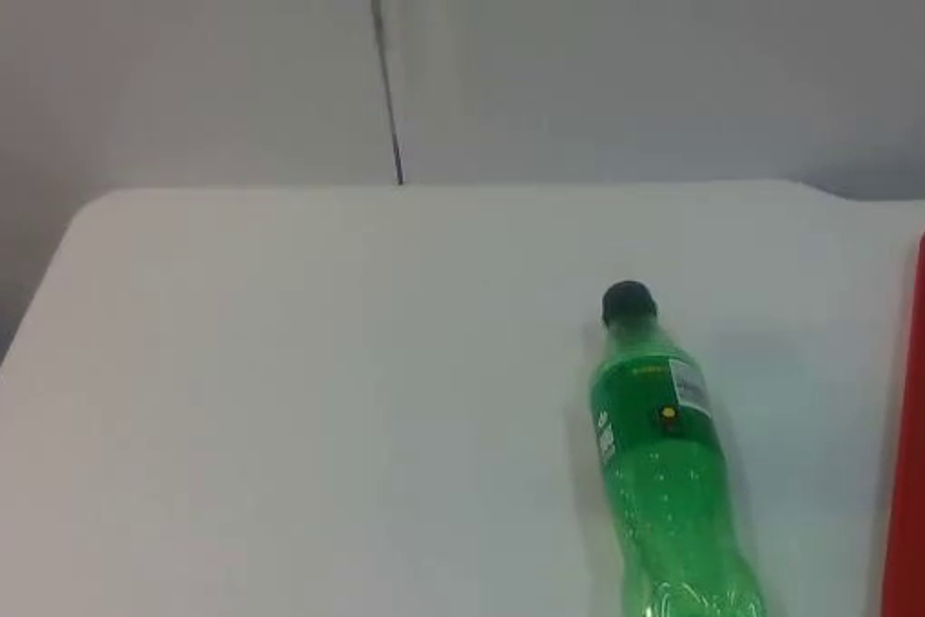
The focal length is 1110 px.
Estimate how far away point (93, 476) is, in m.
0.58
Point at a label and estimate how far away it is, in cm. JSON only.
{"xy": [648, 400], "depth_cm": 53.4}
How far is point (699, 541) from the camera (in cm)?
48.7
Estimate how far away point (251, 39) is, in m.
0.68
